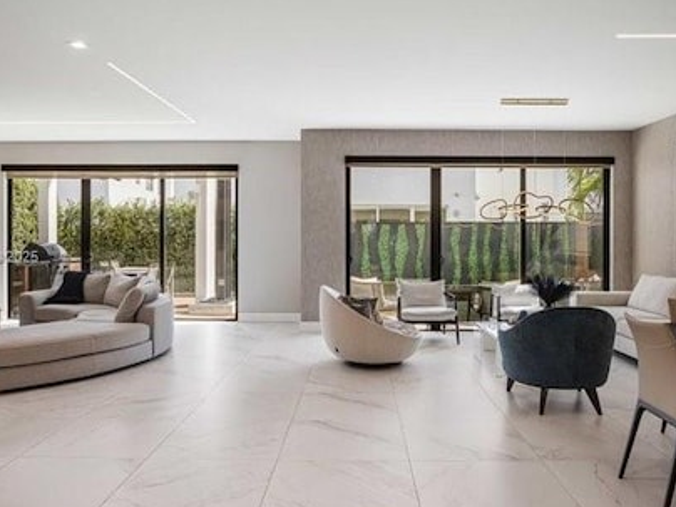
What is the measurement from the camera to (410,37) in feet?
16.1

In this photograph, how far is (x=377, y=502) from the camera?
310cm

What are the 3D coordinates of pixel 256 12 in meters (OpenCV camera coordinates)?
(-0.56, -1.66, 4.41)

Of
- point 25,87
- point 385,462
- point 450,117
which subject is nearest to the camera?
point 385,462

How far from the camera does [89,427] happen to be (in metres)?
4.41

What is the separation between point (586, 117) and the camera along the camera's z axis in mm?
7946

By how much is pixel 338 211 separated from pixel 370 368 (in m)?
3.05

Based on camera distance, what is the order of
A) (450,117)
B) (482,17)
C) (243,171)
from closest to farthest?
(482,17), (450,117), (243,171)

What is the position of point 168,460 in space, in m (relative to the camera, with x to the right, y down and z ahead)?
(-0.99, 1.21, 3.73)

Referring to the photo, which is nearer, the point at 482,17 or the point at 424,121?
the point at 482,17

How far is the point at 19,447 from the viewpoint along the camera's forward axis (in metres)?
3.99

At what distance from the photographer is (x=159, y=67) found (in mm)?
5891

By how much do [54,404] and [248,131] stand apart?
5126 mm

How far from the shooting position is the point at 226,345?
25.8 ft

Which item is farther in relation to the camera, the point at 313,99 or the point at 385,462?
the point at 313,99

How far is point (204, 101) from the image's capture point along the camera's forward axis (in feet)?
23.6

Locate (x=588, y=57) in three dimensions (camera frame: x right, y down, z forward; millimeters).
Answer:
(2132, -1667, 5359)

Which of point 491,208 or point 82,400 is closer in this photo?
point 82,400

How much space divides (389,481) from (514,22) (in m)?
3.25

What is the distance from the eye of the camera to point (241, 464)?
12.0 ft

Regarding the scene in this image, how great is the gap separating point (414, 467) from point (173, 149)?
766 centimetres

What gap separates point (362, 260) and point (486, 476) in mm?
5779

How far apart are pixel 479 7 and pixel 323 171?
4.79 meters
